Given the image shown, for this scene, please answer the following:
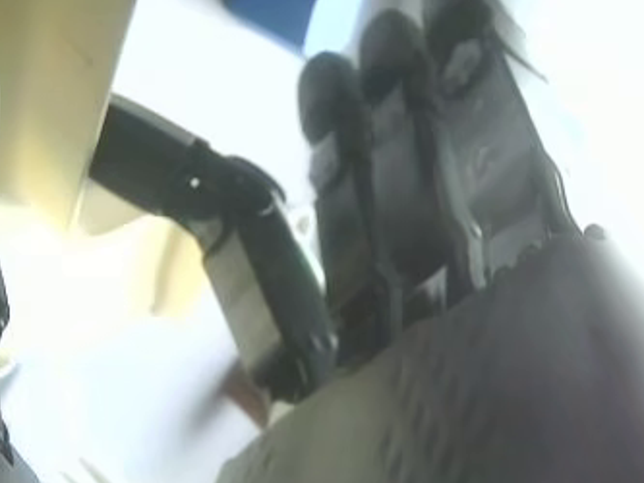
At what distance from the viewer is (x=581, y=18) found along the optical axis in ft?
0.96

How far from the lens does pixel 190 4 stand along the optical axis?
8.47 inches

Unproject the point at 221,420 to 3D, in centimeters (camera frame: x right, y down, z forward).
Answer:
(-7.0, 12.5, 44.4)

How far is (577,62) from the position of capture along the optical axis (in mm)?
309

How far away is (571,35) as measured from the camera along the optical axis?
0.30 m

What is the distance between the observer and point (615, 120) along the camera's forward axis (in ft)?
1.03

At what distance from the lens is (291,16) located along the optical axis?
0.22 meters

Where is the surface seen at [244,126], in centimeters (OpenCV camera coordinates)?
(-3.3, -5.0, 28.0)

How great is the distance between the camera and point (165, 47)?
215mm

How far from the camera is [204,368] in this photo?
0.37 meters

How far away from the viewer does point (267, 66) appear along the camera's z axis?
0.27 metres
